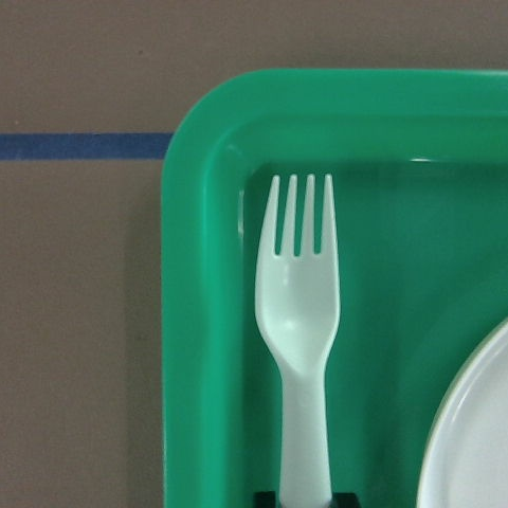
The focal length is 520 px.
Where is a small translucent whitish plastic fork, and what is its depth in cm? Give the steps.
Position in the image: (296, 285)
Edge pixels: (265, 341), (332, 341)
Span in pixels = 332 - 265 = 67 px
Actual span: about 2.0 cm
Distance = focal length * actual span / span in pixels = 520 * 2.0 / 67 = 15.5 cm
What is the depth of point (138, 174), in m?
0.187
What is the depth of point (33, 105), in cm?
18.7
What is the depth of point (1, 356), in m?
0.189
